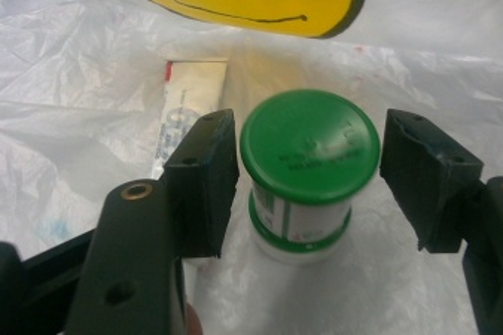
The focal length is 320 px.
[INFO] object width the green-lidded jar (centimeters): 3
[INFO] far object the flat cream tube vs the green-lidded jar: flat cream tube
